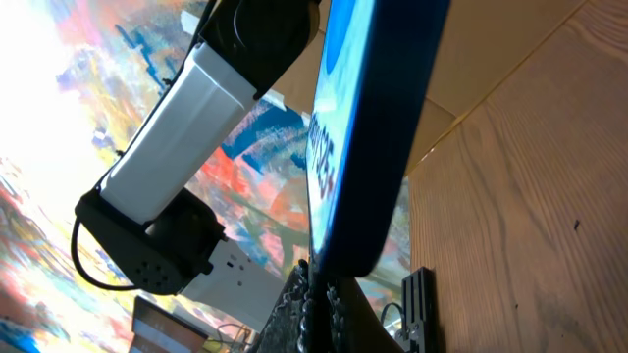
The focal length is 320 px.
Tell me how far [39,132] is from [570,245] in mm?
1561

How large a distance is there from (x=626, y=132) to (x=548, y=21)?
0.338 metres

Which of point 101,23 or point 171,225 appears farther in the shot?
point 101,23

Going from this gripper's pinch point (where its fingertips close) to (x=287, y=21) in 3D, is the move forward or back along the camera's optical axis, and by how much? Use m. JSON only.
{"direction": "forward", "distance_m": 0.103}

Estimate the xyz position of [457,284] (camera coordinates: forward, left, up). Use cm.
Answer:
(49.8, -23.1, -17.3)

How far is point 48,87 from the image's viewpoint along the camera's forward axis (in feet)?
3.387

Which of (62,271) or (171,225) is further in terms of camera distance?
(62,271)

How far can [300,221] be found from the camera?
1137 mm

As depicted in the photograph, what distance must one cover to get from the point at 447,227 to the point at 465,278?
0.409 ft

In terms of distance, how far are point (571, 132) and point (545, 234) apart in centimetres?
15.9

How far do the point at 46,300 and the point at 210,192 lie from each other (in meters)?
2.049

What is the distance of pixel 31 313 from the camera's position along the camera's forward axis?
8.190 ft

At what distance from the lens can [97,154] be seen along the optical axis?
1.174 m

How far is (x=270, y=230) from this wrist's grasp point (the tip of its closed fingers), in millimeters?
1138

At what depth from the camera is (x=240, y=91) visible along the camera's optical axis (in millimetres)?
227

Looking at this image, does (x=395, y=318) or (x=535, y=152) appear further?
(x=395, y=318)

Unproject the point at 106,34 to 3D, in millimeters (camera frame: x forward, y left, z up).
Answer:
(871, 565, 388)

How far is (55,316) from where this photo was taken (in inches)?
94.72

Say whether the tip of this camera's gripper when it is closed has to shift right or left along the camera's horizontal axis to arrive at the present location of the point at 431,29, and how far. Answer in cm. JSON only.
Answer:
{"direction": "right", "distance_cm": 1.9}

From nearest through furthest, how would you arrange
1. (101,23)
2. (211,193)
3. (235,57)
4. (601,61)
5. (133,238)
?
(235,57)
(133,238)
(601,61)
(101,23)
(211,193)

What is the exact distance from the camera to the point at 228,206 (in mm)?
1179

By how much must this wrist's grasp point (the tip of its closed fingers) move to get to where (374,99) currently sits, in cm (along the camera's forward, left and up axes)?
(-4.1, -1.1, 4.8)

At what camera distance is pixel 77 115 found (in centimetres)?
107.5

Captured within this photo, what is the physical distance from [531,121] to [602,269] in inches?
11.49

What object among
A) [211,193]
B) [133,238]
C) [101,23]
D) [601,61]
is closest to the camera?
[133,238]

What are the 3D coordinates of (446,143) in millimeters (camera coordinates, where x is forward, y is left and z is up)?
(770, -330, 76)

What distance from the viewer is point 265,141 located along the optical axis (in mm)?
960
